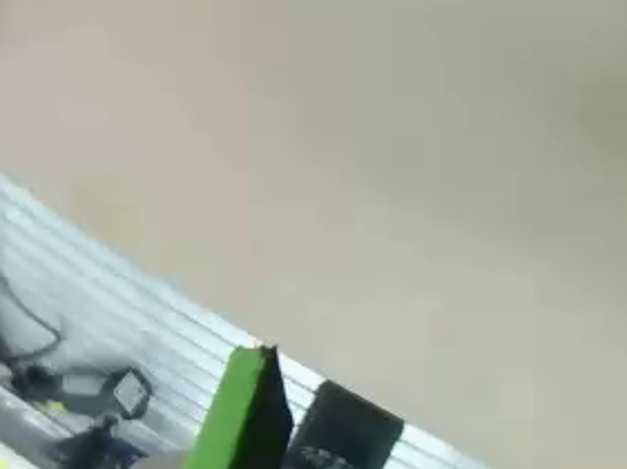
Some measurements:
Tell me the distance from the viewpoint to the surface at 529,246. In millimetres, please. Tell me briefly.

That's 312 millimeters.

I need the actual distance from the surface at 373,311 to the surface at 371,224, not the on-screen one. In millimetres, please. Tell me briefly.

Estimated: 52 millimeters.

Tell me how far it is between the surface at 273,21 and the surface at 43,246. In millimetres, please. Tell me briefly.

Somewhere around 508 millimeters.

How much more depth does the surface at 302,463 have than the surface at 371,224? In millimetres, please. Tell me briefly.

Estimated 279 millimeters.

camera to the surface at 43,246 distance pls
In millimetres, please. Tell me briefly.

Looks like 740 millimeters.

